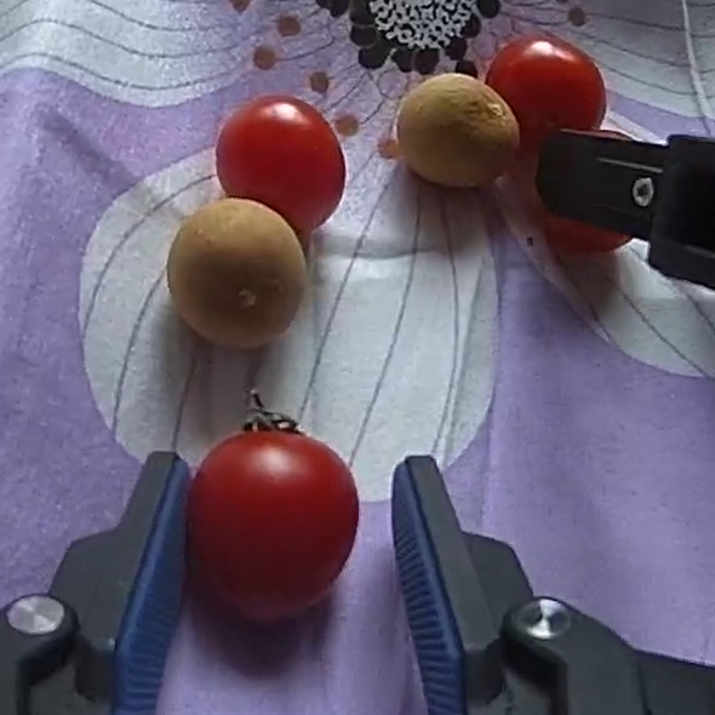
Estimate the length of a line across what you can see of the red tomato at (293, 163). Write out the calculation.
Actual span ≈ 2.6 cm
Opposite edges: (223, 125), (342, 190)
Apparent span = √((342 − 223)² + (190 − 125)²) = 136 px
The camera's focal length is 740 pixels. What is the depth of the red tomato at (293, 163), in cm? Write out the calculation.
Distance = focal length × actual span ÷ apparent span = 740 × 2.6 ÷ 136 = 14.1 cm
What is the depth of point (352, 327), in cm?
14.5
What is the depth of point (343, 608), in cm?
11.5
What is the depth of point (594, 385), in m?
0.15
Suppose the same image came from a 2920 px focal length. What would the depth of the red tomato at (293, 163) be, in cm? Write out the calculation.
Distance = focal length × actual span ÷ apparent span = 2920 × 2.6 ÷ 136 = 55.8 cm
